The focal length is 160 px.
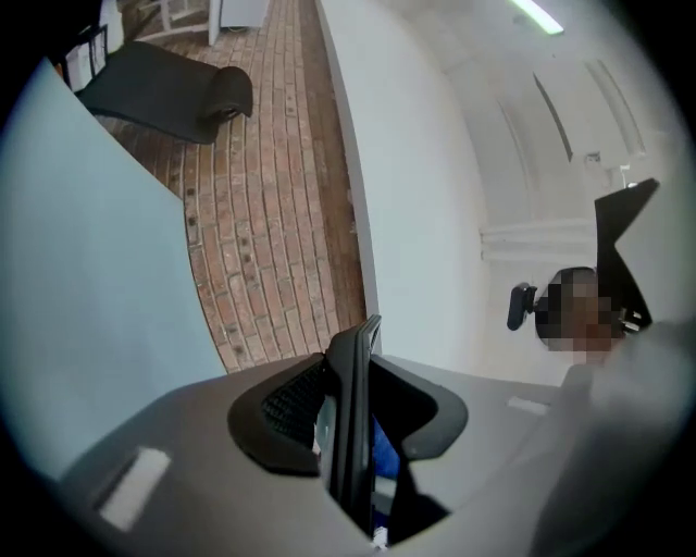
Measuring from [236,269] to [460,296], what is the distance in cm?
138.5

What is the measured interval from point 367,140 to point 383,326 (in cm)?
83.4

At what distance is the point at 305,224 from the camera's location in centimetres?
64.3

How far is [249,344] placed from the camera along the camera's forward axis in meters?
0.568

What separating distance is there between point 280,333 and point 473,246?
5.006 feet

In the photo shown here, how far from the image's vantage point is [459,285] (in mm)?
1067

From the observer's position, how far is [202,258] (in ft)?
1.518

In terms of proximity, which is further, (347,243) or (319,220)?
(347,243)

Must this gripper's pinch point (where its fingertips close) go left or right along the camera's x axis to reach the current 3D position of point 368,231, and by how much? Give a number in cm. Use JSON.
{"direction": "right", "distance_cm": 7.3}

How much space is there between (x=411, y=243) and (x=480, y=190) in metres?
1.318

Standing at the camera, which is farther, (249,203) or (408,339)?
(408,339)

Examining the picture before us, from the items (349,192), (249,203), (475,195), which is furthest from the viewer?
(475,195)

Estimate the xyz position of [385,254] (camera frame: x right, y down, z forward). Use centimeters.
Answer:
(15.9, -9.9, 68.3)

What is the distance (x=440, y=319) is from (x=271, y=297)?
995 mm

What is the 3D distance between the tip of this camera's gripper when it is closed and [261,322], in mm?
604

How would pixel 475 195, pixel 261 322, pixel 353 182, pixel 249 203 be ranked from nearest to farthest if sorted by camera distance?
pixel 249 203 < pixel 261 322 < pixel 353 182 < pixel 475 195

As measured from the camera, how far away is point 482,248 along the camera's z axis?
131.2 centimetres

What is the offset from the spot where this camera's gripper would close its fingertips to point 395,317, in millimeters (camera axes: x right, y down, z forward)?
(214, 135, 637)

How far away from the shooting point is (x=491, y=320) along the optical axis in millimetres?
1499

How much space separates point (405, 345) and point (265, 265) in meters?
0.768

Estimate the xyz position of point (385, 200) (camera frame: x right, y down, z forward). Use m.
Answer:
(0.161, -0.331, 0.662)

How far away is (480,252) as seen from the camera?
1.272 metres

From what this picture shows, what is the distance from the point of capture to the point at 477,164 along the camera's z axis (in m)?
1.254

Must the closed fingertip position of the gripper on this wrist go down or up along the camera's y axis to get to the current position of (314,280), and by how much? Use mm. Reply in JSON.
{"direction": "up", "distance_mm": 41}

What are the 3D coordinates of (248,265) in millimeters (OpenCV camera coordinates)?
(-366, -41, 549)

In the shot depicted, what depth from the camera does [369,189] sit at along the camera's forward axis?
2.030 ft
